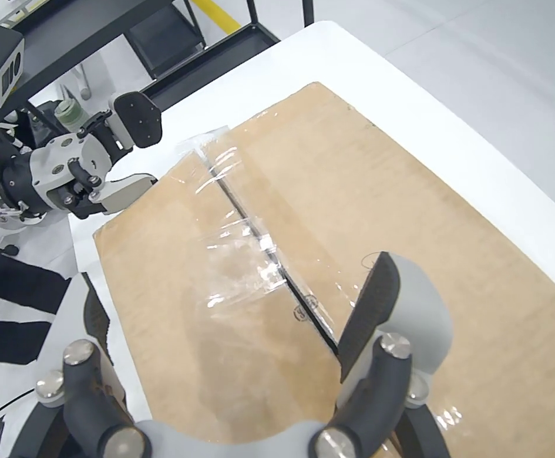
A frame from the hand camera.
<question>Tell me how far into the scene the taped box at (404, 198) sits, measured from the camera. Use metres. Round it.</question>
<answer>0.20 m</answer>
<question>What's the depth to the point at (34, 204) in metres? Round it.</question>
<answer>0.24 m</answer>
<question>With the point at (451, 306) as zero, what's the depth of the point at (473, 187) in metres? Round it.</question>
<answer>0.20 m</answer>
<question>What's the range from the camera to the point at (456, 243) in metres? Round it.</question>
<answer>0.18 m</answer>
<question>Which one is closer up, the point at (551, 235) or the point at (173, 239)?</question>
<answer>the point at (173, 239)</answer>
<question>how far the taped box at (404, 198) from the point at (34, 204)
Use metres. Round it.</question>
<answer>0.31 m</answer>
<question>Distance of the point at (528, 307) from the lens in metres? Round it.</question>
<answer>0.16 m</answer>
